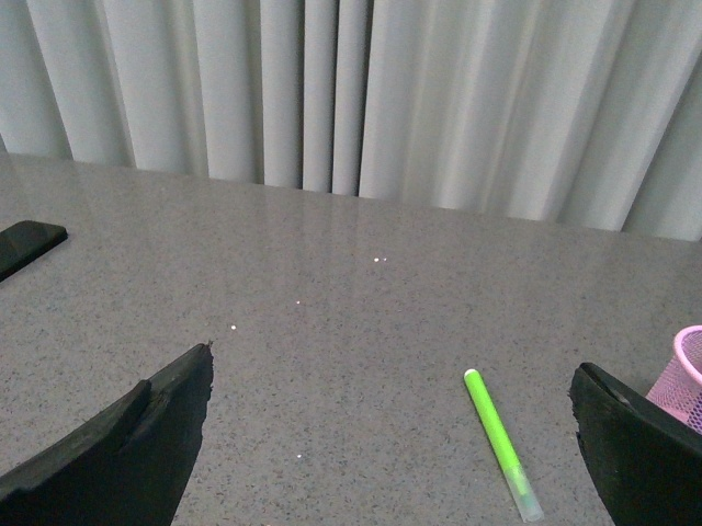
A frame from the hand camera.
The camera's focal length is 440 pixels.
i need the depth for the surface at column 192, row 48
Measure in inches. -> 25.8 in
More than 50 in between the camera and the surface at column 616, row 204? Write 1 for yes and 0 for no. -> 0
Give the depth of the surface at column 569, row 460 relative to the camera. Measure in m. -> 0.331 m
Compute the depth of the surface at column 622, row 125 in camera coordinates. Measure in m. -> 0.634 m
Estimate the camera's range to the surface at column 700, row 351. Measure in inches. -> 13.5 in
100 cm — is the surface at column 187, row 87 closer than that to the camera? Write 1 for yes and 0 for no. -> 1
